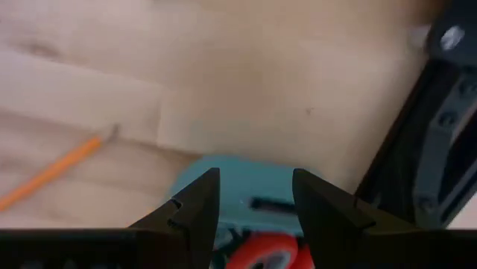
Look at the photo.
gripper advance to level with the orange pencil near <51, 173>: 66 mm
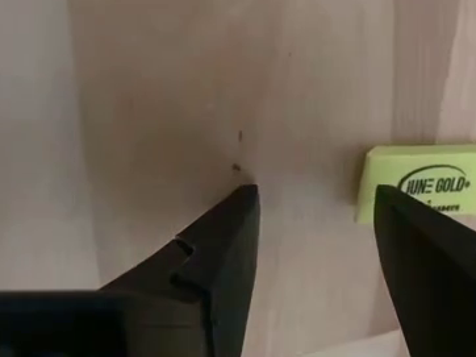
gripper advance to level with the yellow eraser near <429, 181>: 11 mm
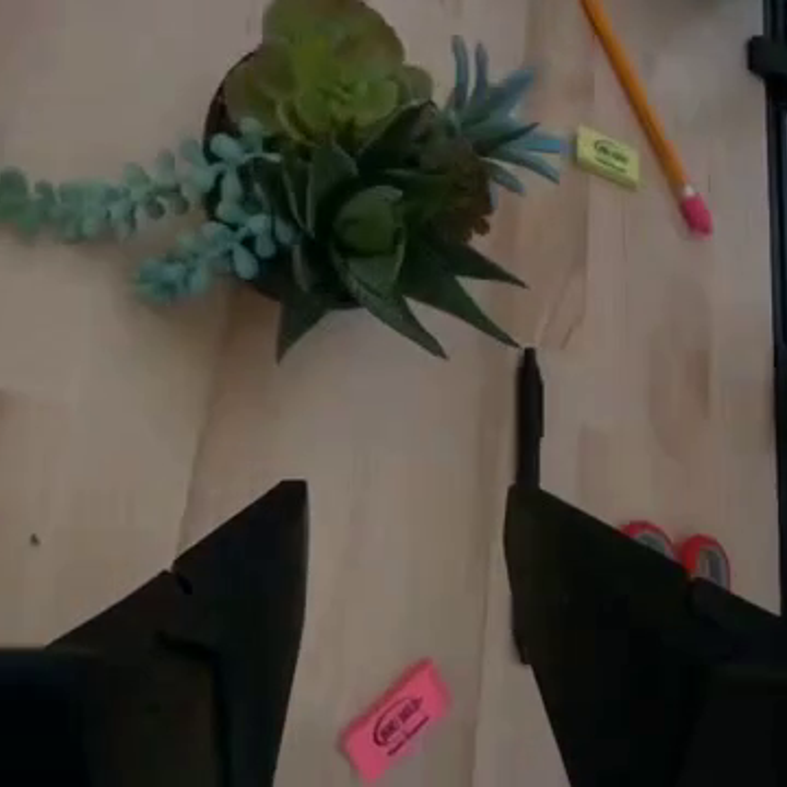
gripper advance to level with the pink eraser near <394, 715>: 125 mm
